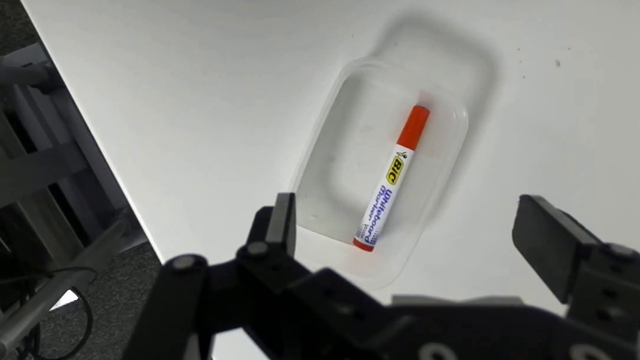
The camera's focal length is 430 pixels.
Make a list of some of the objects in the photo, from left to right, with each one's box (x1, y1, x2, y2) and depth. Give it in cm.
clear plastic container: [293, 58, 468, 289], 36.3 cm
red whiteboard marker: [353, 105, 430, 252], 35.9 cm

